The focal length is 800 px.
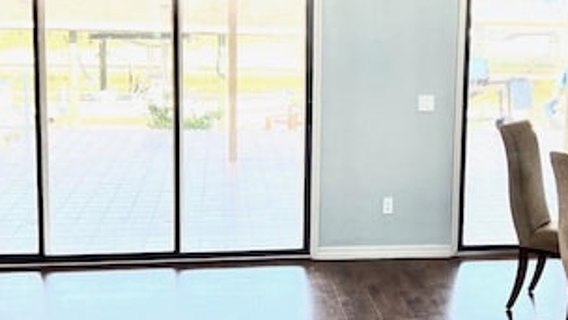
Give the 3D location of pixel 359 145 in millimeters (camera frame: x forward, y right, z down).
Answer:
(5323, 507, -100)

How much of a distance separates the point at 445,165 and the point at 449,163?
29 millimetres

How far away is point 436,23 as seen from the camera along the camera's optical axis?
5201mm

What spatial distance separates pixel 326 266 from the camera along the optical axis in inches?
207

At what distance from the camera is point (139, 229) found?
5416 millimetres

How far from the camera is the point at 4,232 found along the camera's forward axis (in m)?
5.38

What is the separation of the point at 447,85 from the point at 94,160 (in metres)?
2.36

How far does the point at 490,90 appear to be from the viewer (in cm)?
539

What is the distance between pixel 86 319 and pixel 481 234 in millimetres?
2680

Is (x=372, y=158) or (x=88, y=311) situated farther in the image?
(x=372, y=158)

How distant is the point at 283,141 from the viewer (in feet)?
17.7

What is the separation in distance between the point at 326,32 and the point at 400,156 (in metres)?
0.97

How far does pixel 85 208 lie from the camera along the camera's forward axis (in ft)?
17.8

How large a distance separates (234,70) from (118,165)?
38.1 inches

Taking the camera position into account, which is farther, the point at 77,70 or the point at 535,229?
the point at 77,70

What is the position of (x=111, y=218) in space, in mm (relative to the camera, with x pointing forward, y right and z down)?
(5423, -1111, 373)

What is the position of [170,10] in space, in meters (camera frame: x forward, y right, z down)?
(5.16, -0.71, -0.95)

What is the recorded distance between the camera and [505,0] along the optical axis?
5264mm

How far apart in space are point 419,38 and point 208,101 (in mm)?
1447

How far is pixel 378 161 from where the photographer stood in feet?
17.6

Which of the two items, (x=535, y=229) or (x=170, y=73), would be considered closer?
(x=535, y=229)
